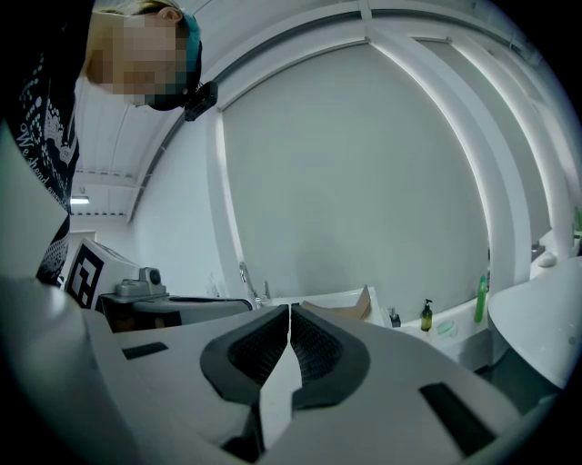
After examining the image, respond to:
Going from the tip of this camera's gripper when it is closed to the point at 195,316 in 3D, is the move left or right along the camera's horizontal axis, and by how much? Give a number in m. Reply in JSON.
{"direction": "left", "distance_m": 0.083}

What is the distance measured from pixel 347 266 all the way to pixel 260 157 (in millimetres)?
871

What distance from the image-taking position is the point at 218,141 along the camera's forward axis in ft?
3.167

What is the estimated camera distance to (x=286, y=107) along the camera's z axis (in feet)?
2.493

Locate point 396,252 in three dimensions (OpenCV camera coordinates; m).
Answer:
(0.514, 0.091, 0.584)

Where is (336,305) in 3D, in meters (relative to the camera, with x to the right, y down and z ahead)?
(0.170, 0.282, 0.488)

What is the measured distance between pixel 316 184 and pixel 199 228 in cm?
81.5

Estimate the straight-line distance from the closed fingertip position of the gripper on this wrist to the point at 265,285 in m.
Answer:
0.539

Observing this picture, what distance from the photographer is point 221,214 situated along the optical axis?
2.836 feet

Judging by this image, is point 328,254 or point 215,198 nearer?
point 328,254

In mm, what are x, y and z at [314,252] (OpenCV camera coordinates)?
(119, 106, 740)

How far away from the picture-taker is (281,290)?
0.823 metres

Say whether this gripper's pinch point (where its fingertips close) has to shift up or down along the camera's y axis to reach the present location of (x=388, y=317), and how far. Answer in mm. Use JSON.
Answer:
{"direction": "down", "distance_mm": 296}

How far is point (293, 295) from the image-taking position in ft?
2.608

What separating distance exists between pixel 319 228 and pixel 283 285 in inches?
16.36

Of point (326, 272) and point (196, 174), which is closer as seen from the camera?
point (326, 272)

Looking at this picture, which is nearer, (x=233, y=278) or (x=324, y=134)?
(x=324, y=134)

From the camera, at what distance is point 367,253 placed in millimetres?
637

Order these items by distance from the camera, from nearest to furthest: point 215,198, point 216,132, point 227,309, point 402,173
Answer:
point 227,309 → point 402,173 → point 215,198 → point 216,132

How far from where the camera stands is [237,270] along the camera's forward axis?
0.869 metres

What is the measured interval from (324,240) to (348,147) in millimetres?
526

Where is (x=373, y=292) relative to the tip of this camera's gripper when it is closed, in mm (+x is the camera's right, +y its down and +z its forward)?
(307, 168, 337)

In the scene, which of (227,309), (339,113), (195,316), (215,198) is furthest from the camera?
(215,198)

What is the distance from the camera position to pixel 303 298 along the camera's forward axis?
0.563 meters

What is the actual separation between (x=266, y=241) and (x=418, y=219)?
0.851 meters

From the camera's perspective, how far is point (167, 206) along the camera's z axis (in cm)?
107.1

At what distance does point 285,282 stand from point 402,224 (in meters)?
0.722
